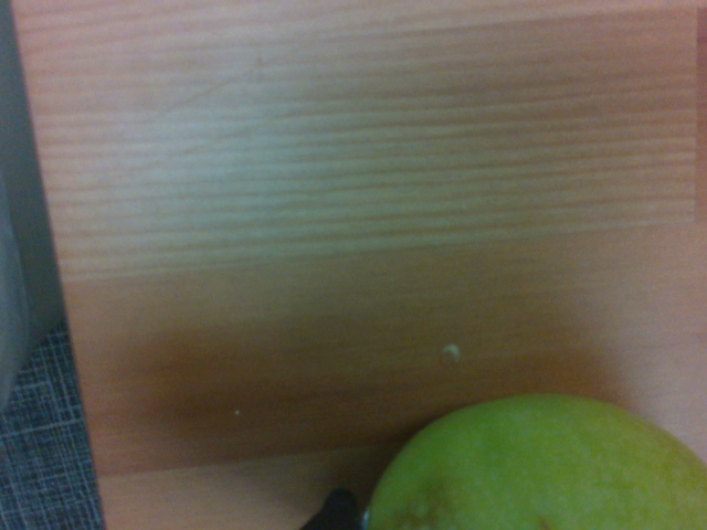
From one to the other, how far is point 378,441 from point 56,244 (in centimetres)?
7.8

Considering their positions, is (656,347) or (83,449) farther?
(83,449)

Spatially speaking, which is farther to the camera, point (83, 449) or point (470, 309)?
point (83, 449)

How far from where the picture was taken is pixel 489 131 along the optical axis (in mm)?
135

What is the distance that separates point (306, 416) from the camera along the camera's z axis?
14.4cm

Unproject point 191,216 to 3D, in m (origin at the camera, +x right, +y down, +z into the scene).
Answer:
(-0.033, -0.008, 0.134)

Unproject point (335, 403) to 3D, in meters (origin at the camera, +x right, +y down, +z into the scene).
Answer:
(-0.004, 0.031, 0.144)

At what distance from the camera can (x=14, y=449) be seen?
1.912ft

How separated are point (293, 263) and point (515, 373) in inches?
2.11

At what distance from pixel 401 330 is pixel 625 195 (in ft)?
0.178

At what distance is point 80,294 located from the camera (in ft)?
0.443

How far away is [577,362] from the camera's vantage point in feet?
0.479

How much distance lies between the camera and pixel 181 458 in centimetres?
14.4

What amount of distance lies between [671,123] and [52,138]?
12.2 cm

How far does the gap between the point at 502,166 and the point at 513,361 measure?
4.2cm

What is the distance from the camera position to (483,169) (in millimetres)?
136

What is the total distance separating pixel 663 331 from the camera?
5.75 inches

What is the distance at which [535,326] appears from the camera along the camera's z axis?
144mm

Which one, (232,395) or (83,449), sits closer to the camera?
(232,395)

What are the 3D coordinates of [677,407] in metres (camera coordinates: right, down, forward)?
(0.071, 0.033, 0.150)

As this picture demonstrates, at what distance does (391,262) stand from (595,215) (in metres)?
0.044
